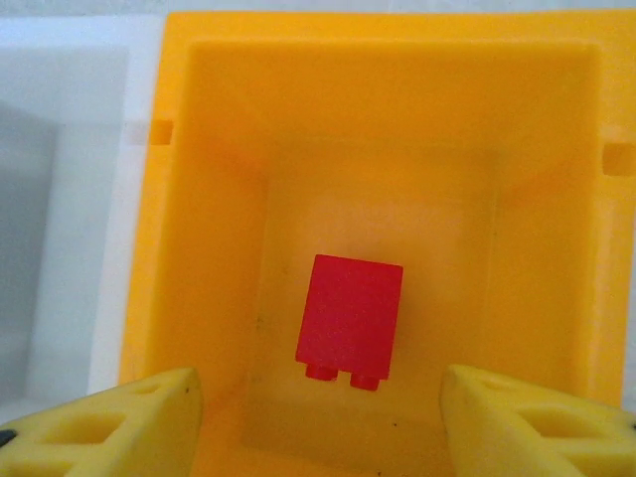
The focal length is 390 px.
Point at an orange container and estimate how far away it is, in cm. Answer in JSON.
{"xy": [453, 148], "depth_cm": 16.4}
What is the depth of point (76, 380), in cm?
19.6
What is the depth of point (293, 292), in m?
0.174
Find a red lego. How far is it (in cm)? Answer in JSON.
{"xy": [348, 330], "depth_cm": 13.6}
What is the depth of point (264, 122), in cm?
15.4
